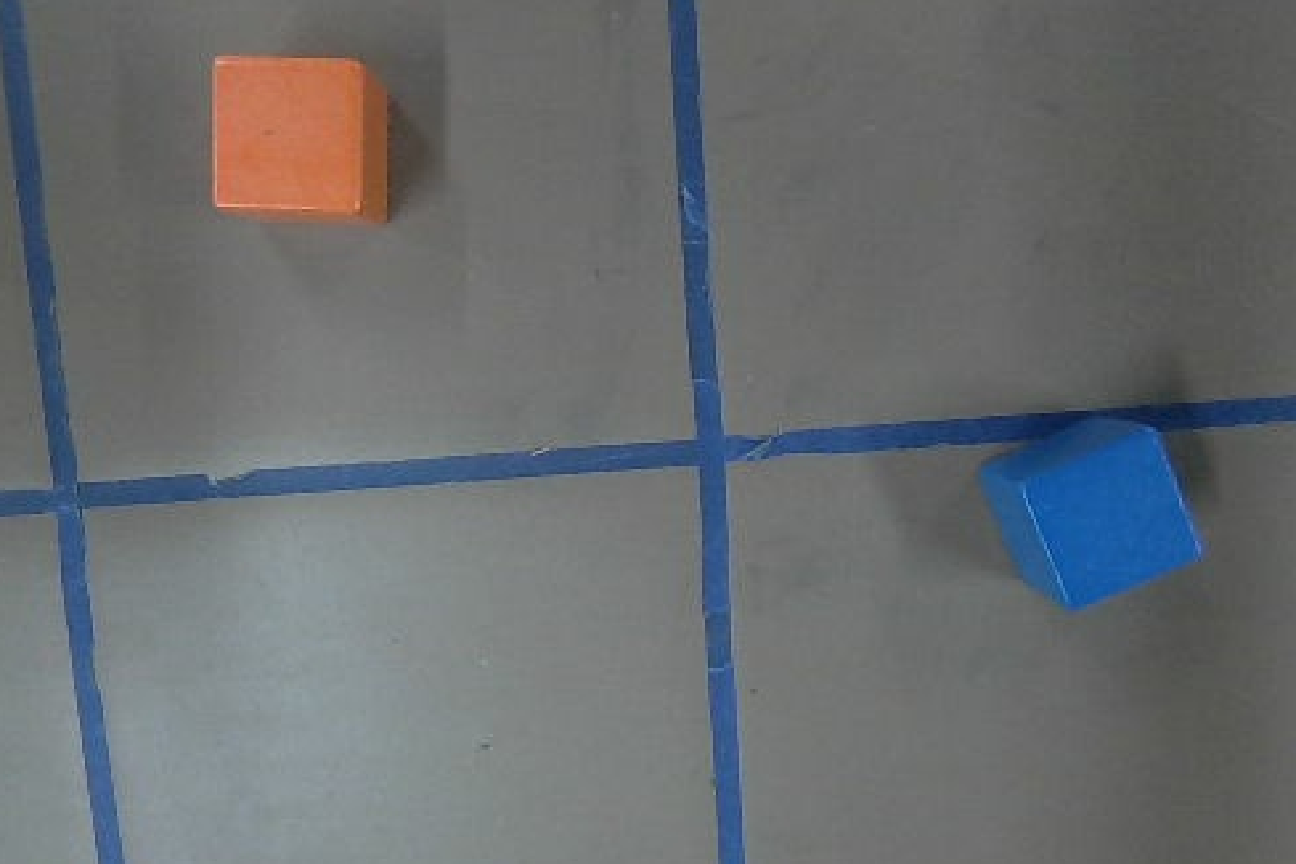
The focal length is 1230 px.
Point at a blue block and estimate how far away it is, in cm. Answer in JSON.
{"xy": [1087, 512], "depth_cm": 41.1}
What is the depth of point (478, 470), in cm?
46.5
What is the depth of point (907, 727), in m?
0.475
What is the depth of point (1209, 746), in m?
0.474
